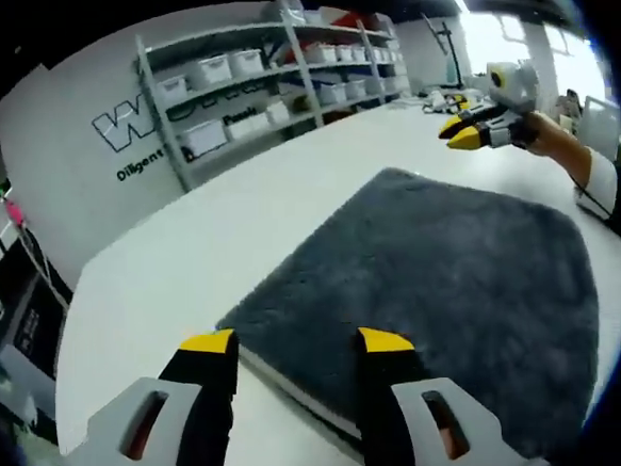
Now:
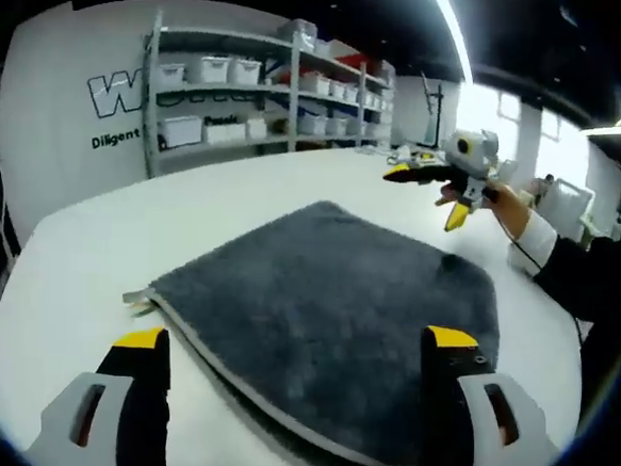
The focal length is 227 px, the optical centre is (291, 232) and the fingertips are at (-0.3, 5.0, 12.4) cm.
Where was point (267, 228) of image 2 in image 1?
[341, 215]
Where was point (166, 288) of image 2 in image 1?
[237, 326]
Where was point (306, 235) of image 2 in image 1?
[384, 213]
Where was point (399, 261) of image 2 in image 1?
[492, 224]
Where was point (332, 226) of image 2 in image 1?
[408, 196]
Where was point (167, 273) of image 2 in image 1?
[235, 307]
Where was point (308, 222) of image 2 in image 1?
[380, 197]
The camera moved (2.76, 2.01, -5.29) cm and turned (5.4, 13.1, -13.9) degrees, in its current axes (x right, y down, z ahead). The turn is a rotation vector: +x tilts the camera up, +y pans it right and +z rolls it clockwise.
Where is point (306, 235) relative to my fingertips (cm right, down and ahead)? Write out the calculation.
Same point in image 1: (384, 213)
Lens distortion: too large to triangulate
Depth ≈ 32.9 cm
Right of the camera = (x − centre x) × depth / focal length = (306 − 291) × 32.9 / 227 = 2.2 cm
Down from the camera = (y − centre y) × depth / focal length = (235 − 232) × 32.9 / 227 = 0.4 cm
Offset = (right, down, depth) − fingertips = (2.2, 0.4, 32.9) − (-0.3, 5.0, 12.4) = (2.5, -4.6, 20.5) cm
Is that point where the fingertips would close? no
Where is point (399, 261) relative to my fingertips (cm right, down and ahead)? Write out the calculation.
Same point in image 1: (492, 224)
Lens distortion: too large to triangulate
Depth ≈ 27.6 cm
Right of the camera ≈ 14.5 cm
Down from the camera ≈ 4.0 cm
Offset = (right, down, depth) − fingertips = (14.5, 4.0, 27.6) − (-0.3, 5.0, 12.4) = (14.8, -1.0, 15.2) cm
Is that point where the fingertips would close? no
